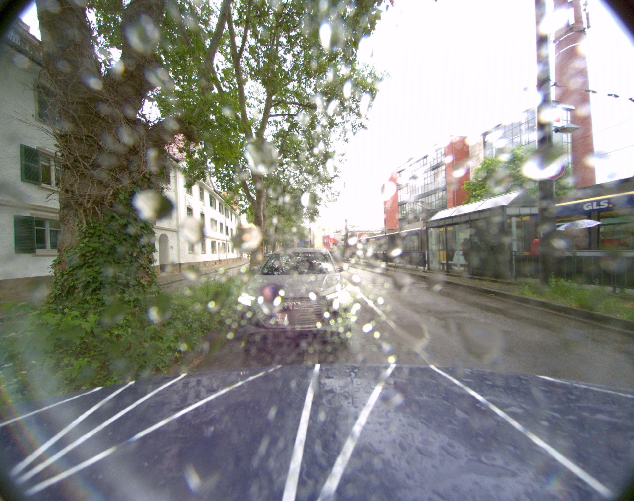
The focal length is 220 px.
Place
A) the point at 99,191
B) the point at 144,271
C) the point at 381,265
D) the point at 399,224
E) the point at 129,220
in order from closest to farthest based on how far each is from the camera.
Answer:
the point at 99,191
the point at 129,220
the point at 144,271
the point at 381,265
the point at 399,224

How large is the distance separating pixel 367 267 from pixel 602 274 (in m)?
13.7

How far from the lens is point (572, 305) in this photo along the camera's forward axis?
503 cm

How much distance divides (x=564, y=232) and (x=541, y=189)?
21706 millimetres

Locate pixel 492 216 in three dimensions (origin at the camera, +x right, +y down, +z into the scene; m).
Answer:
(6.29, -1.33, 8.01)

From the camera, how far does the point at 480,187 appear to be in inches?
1036

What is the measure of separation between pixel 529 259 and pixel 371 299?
642 centimetres

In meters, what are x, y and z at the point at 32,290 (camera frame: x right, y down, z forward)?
(-11.84, 1.54, 9.23)

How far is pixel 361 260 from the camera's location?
2517 centimetres

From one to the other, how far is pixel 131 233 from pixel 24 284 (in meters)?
10.8

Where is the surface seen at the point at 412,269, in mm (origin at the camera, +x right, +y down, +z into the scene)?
(5643, 1001, 13281)

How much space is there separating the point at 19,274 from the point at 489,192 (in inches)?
1411

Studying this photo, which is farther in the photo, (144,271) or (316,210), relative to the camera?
(316,210)

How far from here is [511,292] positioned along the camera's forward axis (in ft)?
22.5

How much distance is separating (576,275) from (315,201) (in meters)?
18.1

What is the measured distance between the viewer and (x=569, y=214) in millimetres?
7956

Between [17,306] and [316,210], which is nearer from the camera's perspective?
[17,306]

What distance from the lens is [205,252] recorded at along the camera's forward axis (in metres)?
26.0

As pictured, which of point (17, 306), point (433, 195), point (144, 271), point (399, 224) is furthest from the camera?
point (399, 224)

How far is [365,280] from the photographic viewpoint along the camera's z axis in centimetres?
1158

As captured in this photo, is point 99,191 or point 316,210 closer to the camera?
point 99,191

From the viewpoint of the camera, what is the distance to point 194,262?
22629 mm

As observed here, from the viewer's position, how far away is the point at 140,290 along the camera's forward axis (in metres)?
3.30
